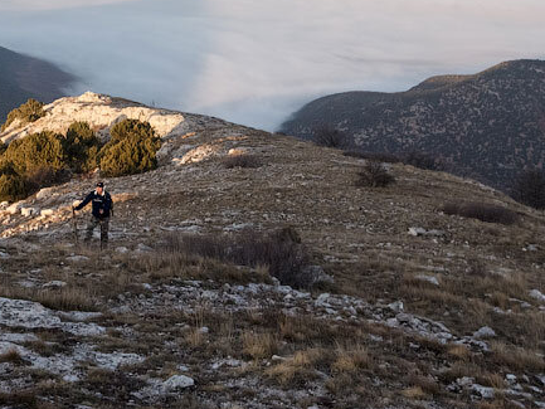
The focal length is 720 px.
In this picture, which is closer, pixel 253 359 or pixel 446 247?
pixel 253 359

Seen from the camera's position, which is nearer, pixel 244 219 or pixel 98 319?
pixel 98 319

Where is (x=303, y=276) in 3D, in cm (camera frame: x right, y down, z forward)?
(52, 130, 1368)

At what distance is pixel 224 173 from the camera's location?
26.5 metres

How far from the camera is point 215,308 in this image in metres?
11.3

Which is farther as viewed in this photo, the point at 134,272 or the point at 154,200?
the point at 154,200

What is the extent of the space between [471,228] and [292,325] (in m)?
11.5

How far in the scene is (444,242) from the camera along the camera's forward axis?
1928 cm

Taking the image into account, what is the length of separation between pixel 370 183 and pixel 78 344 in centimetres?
1729

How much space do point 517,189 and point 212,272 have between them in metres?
45.3

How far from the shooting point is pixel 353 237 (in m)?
18.6

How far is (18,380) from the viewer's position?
300 inches

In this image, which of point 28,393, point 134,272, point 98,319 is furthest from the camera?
point 134,272

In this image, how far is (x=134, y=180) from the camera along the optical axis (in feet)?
90.9

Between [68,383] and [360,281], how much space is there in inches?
288

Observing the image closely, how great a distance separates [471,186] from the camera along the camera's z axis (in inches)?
1184

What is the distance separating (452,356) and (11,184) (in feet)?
68.8

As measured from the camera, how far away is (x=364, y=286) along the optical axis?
1367 centimetres

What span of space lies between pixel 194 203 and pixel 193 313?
36.4 feet

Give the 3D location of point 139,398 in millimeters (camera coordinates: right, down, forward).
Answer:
(-1447, 2068, 7751)

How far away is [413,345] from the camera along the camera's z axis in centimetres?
1066

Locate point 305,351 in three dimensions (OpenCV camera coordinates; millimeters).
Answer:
(361, 1837, 9442)

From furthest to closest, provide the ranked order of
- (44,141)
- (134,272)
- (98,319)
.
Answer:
(44,141) > (134,272) > (98,319)
